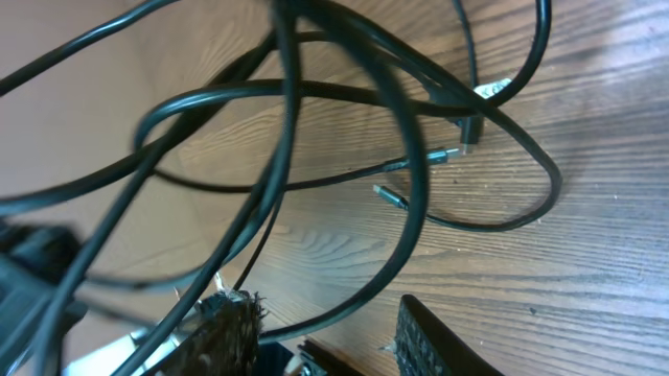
Question: How far apart sideways are the gripper tips and the small plug near (x=395, y=200), and in what direction?
A: right by 5.5 centimetres B: left by 5.5 centimetres
Answer: A

Question: I want to know how far the small plug near (x=395, y=200) is from the camera.
A: 30.0 centimetres B: 62.4 centimetres
Answer: A

